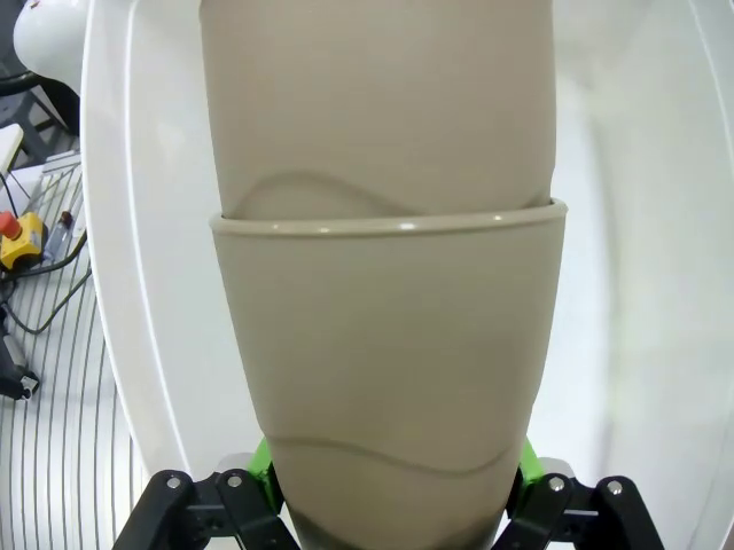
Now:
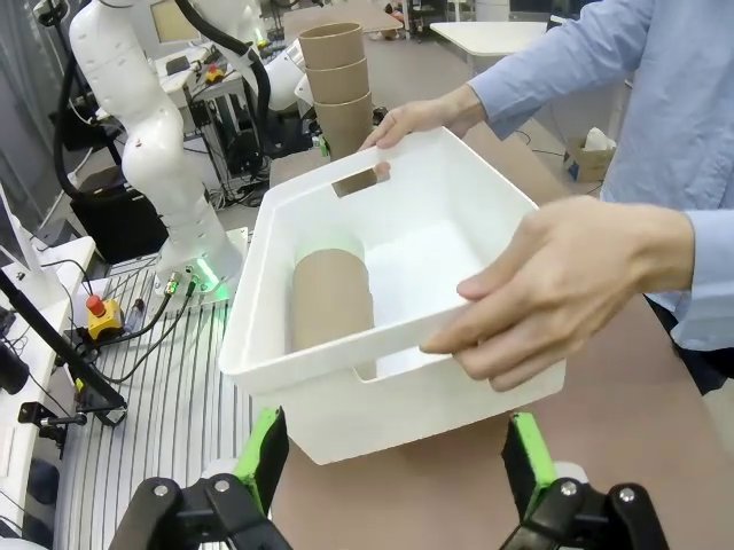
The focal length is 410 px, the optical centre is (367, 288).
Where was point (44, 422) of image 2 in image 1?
out of view
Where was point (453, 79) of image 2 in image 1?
out of view
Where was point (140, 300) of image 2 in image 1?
[68, 214]
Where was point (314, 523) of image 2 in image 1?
out of view
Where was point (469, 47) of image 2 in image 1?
out of view
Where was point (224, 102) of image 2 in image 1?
out of view
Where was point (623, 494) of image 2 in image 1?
on the gripper
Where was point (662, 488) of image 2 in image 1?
out of view
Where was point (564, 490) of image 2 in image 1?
on the gripper
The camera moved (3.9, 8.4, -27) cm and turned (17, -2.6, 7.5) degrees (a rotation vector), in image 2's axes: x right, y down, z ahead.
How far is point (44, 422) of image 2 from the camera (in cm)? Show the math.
Same point in image 1: out of view, so can't triangulate
Depth by eye ≈ 58.1 cm
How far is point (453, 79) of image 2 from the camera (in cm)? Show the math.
Same point in image 1: out of view, so can't triangulate
Depth by eye ≈ 352.5 cm
